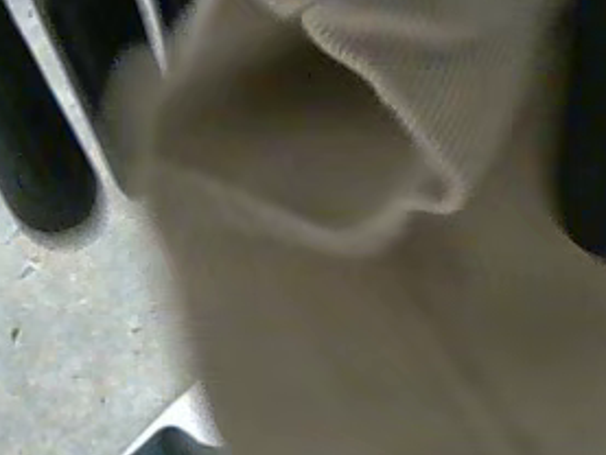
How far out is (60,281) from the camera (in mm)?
517

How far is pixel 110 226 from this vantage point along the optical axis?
0.528 meters

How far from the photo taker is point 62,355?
1.701 ft

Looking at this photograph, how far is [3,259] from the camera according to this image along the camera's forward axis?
1.655ft

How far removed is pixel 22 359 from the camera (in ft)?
1.673
